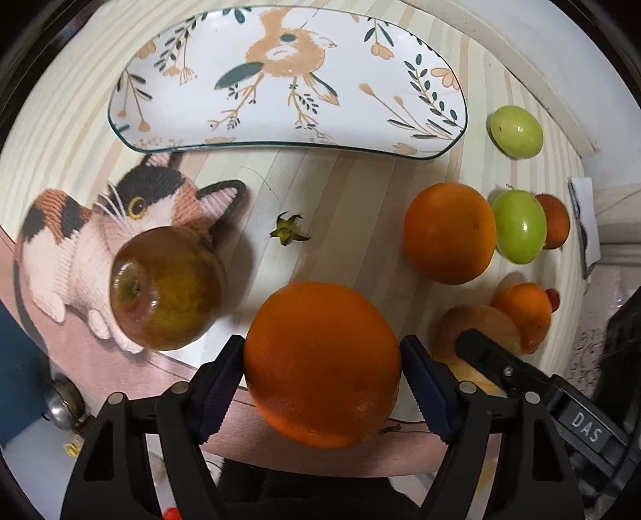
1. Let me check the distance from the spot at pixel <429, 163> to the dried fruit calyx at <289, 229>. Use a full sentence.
The segment joining the spot at pixel <429, 163> and the dried fruit calyx at <289, 229> has a length of 12.0 centimeters.
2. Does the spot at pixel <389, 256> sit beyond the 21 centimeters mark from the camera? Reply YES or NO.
NO
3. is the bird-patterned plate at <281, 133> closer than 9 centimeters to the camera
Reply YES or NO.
NO
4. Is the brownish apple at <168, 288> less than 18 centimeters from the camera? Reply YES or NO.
YES
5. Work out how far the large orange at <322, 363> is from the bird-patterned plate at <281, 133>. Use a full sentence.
The real-world distance between the large orange at <322, 363> and the bird-patterned plate at <281, 133> is approximately 12.6 centimeters.
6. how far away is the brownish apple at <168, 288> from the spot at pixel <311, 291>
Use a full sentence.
The spot at pixel <311, 291> and the brownish apple at <168, 288> sit about 6.2 centimeters from each other.
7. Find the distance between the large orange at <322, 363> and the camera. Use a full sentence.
The depth at the large orange at <322, 363> is 8.5 centimeters.
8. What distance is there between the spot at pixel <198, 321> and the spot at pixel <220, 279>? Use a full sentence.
A string stretched from the spot at pixel <198, 321> to the spot at pixel <220, 279> would measure 2.4 centimeters.
